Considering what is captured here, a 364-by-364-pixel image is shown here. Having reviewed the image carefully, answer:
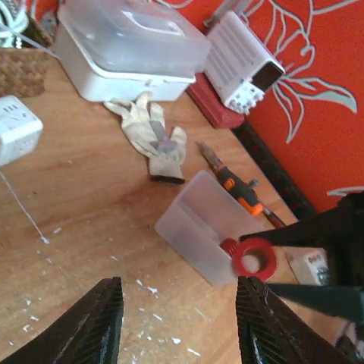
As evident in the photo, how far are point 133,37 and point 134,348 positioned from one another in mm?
428

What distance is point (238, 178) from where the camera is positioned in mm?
588

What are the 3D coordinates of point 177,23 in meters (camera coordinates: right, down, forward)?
(-0.010, -0.312, 0.581)

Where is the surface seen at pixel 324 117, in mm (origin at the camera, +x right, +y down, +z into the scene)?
(340, -154, 706)

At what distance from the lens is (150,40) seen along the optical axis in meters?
0.48

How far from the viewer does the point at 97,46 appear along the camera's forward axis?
0.45 meters

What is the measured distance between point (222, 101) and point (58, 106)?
390mm

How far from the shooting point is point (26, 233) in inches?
12.81

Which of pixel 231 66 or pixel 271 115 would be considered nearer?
pixel 231 66

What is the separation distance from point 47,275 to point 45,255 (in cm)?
2.4

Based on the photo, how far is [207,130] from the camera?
700 mm

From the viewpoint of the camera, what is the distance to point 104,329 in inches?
2.96

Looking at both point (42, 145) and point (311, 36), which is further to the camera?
point (311, 36)

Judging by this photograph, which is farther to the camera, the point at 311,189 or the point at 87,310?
the point at 311,189

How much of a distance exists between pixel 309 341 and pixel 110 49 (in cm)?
47.6

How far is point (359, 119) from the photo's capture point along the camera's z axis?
66.1 cm

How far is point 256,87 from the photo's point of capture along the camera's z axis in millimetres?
698
